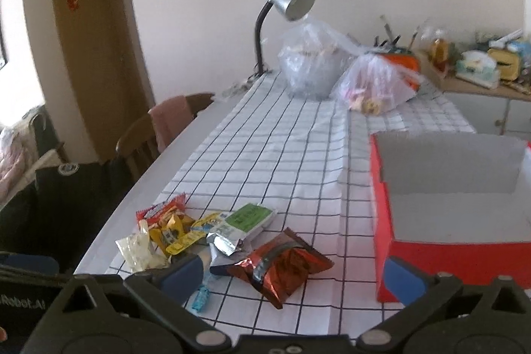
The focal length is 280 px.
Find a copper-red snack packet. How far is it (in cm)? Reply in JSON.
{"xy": [278, 268], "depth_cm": 29.0}
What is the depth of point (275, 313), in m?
0.30
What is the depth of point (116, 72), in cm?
205.4
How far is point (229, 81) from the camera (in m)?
1.19
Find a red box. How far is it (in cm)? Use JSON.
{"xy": [477, 208], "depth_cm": 38.2}
